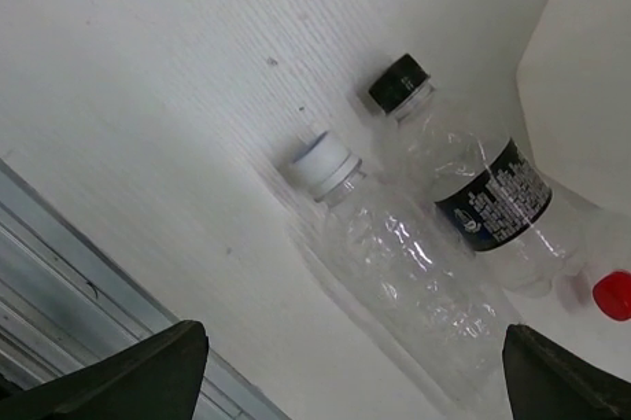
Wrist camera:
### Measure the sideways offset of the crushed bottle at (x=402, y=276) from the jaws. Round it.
right: 1 inch

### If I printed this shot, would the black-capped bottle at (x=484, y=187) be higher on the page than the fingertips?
yes

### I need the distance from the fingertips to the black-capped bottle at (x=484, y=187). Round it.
6 inches

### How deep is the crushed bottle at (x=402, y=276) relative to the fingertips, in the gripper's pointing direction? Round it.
5 inches

